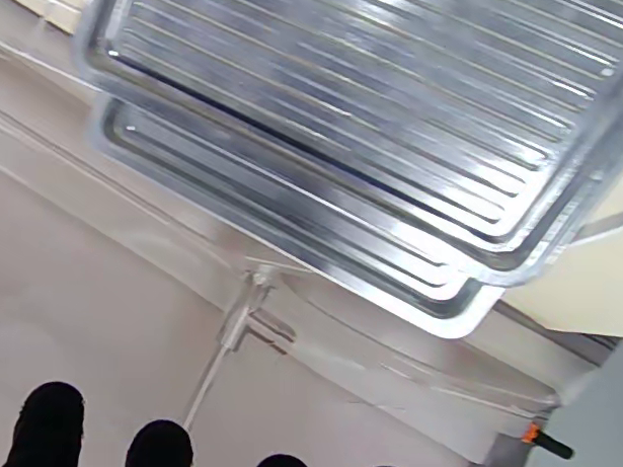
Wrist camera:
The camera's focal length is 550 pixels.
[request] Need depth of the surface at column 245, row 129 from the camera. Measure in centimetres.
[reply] I'd estimate 29.5 centimetres.
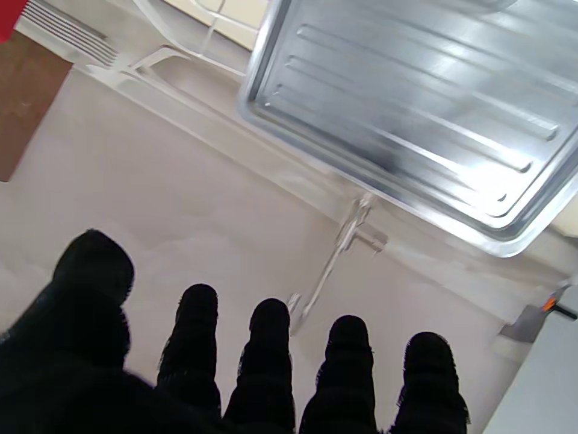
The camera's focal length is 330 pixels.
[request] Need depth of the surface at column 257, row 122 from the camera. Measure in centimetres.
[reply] I'd estimate 26.9 centimetres.
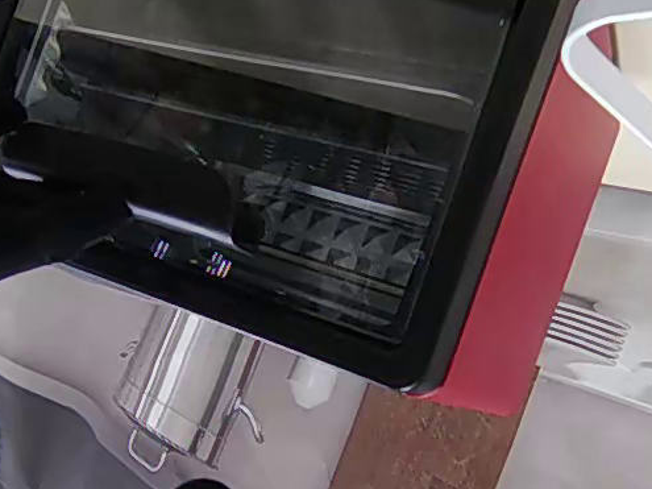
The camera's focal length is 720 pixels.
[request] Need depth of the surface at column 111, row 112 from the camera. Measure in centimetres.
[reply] I'd estimate 33.4 centimetres.
